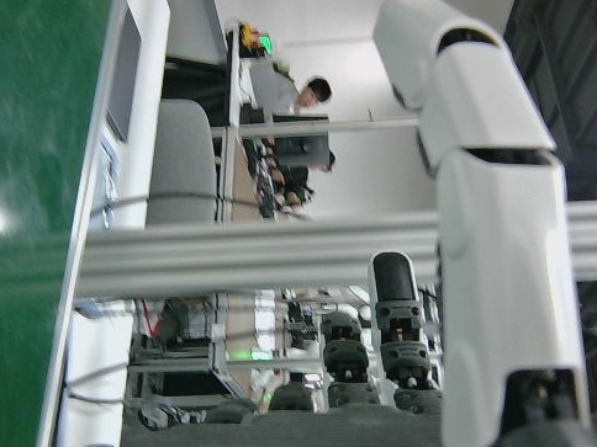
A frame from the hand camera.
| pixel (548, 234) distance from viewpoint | 3 inches |
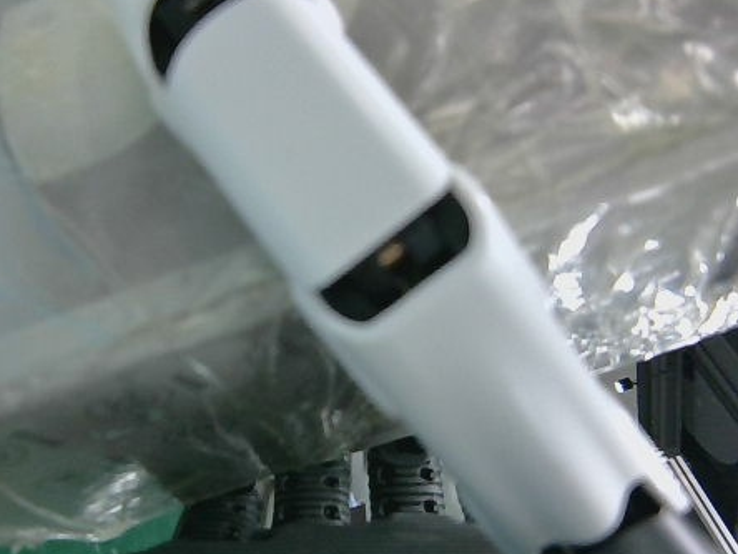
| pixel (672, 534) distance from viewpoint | 3 inches |
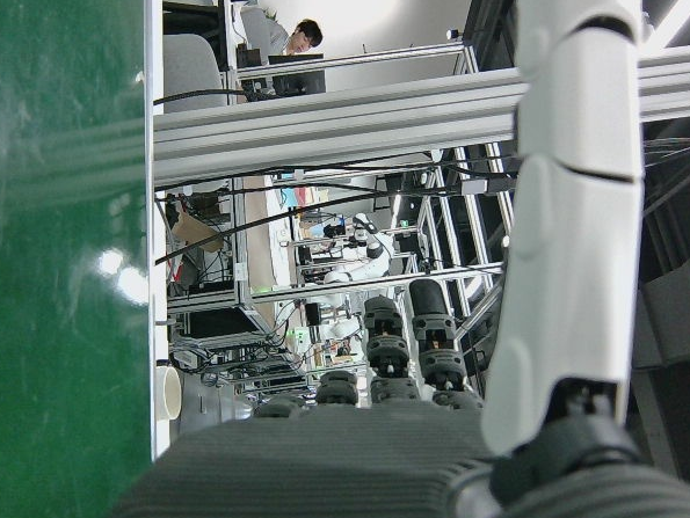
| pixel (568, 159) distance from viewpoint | 3 inches |
